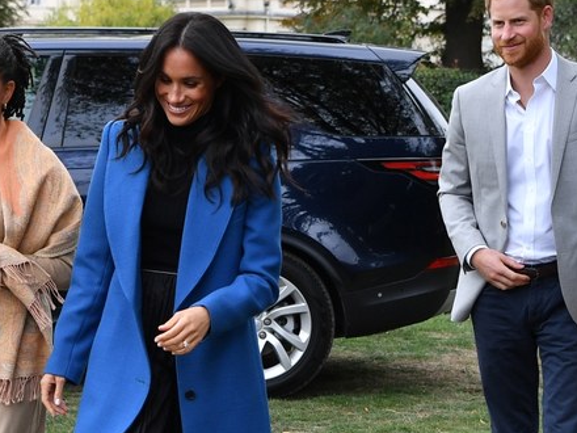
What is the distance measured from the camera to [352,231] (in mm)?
8574

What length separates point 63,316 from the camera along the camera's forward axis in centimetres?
420

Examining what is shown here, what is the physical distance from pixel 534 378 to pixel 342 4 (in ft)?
102

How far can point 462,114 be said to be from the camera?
17.0 ft

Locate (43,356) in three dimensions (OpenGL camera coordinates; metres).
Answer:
(-0.68, -0.39, -4.56)

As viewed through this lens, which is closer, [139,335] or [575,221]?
[139,335]

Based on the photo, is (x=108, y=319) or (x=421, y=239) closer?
(x=108, y=319)

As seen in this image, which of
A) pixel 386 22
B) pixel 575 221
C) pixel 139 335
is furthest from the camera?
pixel 386 22

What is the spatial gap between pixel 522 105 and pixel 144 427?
168 centimetres

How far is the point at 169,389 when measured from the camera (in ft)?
13.6

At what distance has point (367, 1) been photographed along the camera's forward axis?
35.4 m

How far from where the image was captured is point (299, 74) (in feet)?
28.6

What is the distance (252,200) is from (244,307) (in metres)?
0.28

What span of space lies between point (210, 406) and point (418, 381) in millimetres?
5481

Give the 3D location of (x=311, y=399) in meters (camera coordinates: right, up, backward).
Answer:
(0.12, -0.97, -8.80)

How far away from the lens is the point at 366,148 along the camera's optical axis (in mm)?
8607

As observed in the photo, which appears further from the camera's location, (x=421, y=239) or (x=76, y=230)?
(x=421, y=239)

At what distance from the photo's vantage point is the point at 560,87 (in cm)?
498

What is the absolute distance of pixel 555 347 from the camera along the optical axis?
195 inches

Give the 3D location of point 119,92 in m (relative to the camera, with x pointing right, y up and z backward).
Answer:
(-0.86, 0.63, -8.45)

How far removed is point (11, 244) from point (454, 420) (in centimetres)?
417

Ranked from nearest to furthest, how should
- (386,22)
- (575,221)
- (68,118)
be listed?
(575,221)
(68,118)
(386,22)

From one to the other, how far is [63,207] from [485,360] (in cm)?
141
